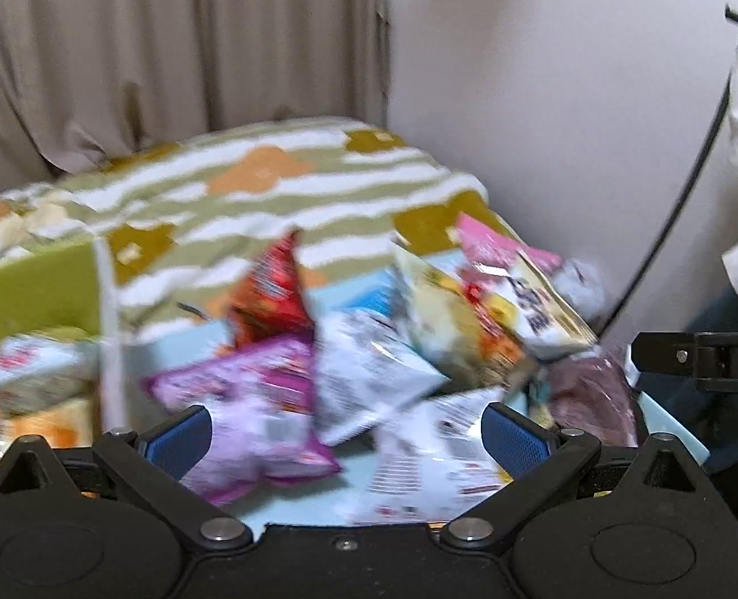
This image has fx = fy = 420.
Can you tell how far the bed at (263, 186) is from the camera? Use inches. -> 37.5 inches.
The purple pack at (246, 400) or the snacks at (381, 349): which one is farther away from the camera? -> Probably the snacks.
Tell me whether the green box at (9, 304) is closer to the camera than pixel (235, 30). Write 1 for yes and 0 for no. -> 1
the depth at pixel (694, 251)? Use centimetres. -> The depth is 64.5 centimetres.
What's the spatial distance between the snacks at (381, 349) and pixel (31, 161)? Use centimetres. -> Around 140.2 centimetres.
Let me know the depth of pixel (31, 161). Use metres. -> 0.995 metres.
